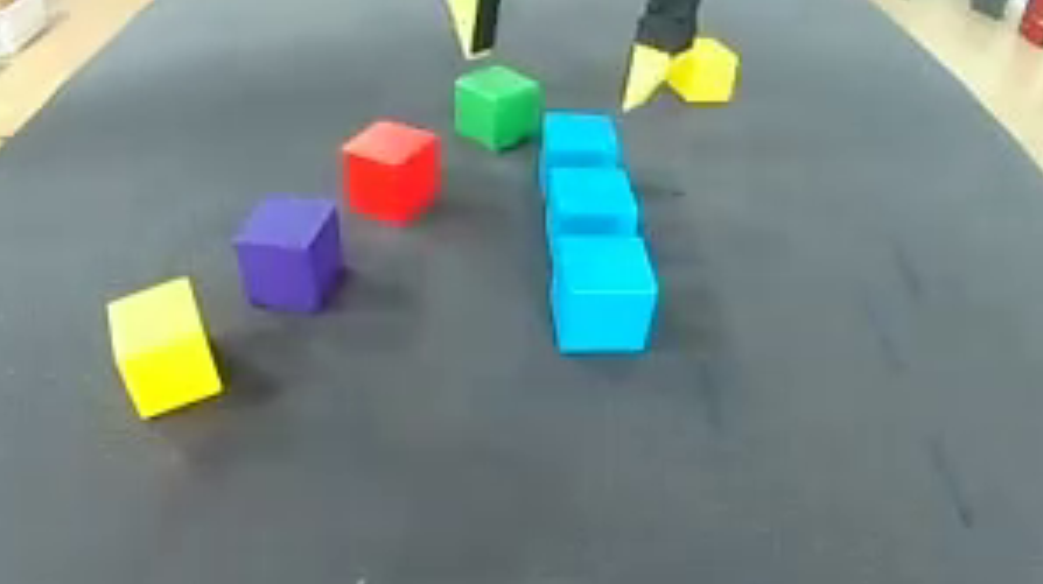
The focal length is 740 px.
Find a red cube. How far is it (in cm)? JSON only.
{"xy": [390, 162], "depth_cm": 28.2}
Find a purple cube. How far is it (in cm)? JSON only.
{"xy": [288, 239], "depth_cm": 24.4}
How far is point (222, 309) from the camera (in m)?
0.264
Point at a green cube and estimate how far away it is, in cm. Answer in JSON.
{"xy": [498, 103], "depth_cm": 32.9}
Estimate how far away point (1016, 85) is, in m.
2.718
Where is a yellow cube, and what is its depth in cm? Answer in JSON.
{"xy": [159, 330], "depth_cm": 21.2}
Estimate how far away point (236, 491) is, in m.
0.211
